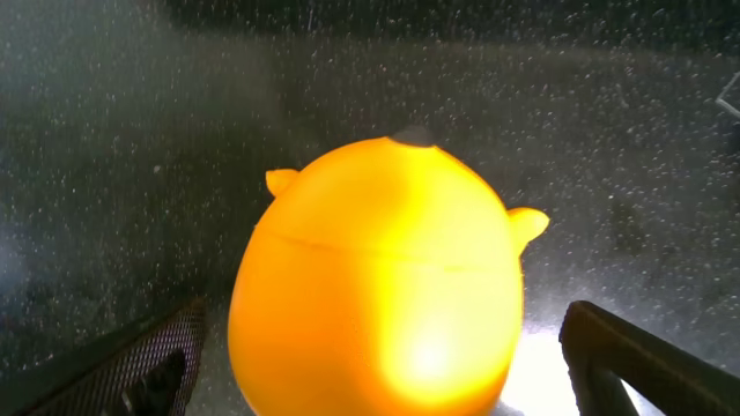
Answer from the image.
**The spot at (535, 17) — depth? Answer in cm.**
20.4 cm

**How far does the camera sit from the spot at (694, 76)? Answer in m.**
0.189 m

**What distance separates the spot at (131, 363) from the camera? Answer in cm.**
7.1 cm

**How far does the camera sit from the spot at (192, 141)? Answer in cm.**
22.2 cm

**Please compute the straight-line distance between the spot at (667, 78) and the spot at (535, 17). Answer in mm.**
73 mm

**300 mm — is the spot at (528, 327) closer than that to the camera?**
yep

